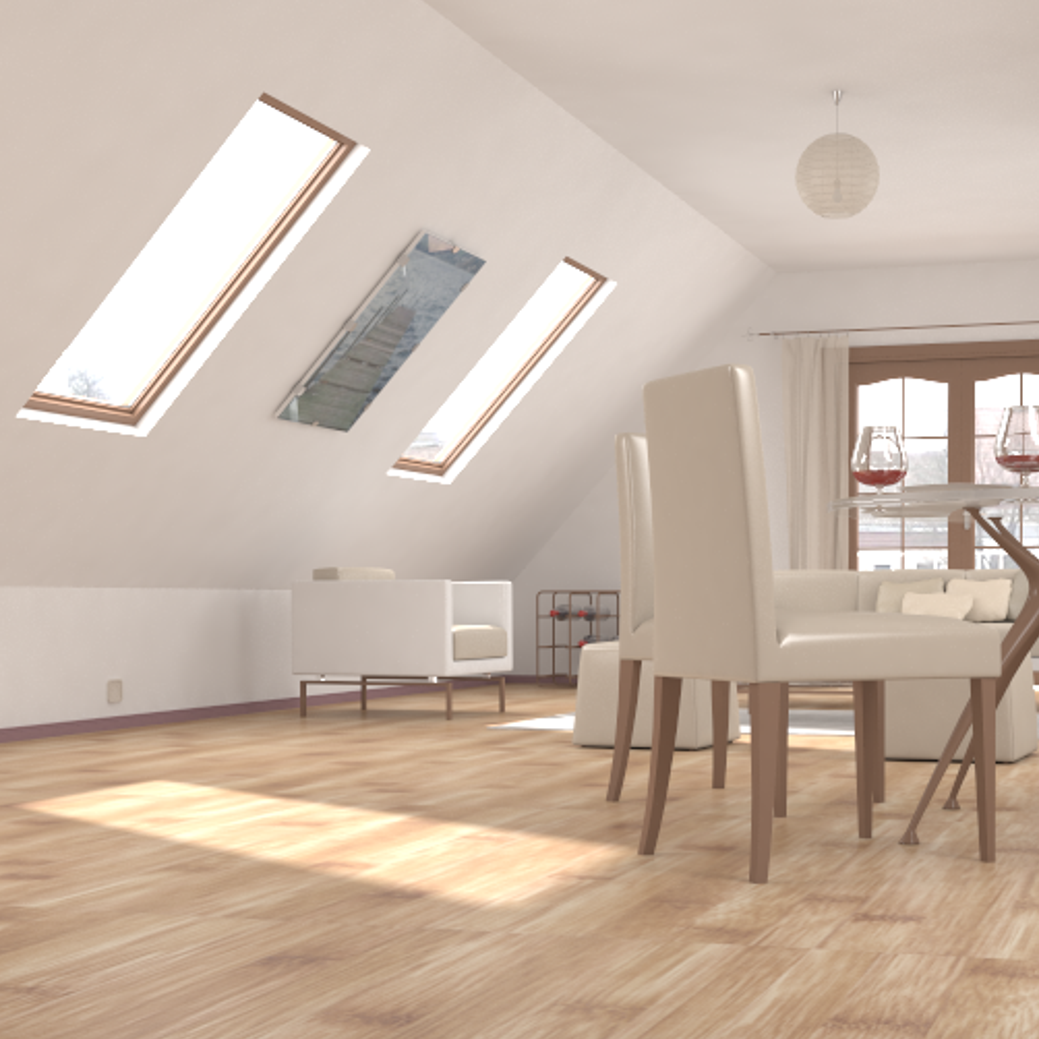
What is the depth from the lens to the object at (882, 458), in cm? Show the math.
Opposite edges: (879, 424), (879, 491)
Physical span across the line of sight ≈ 15.9 cm
Apparent span = 491 − 424 = 67 px
Focal length ≈ 1840 px
Distance from the camera = focal length × physical span / apparent span = 1840 × 15.9 / 67 = 436.7 cm
